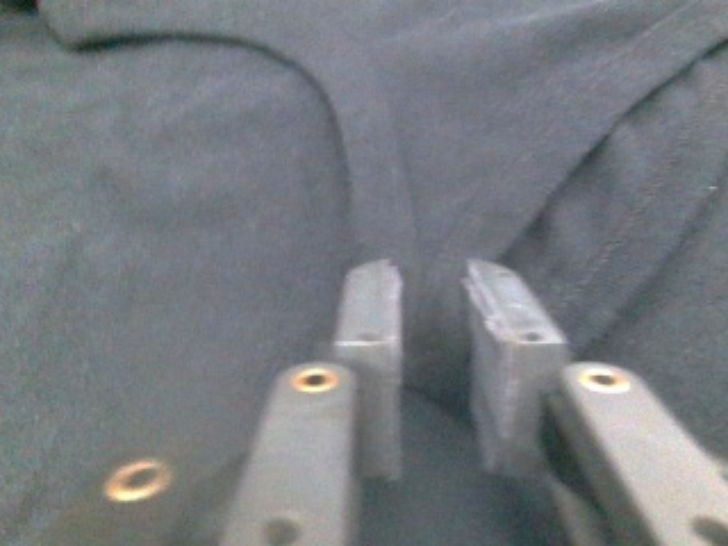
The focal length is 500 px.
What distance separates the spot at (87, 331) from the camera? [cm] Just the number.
10.8
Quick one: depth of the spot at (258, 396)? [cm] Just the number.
9.9
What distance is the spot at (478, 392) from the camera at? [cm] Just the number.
8.8
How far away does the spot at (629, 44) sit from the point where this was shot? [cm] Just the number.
15.8
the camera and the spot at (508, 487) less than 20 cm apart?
Yes
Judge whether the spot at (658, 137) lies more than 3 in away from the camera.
Yes
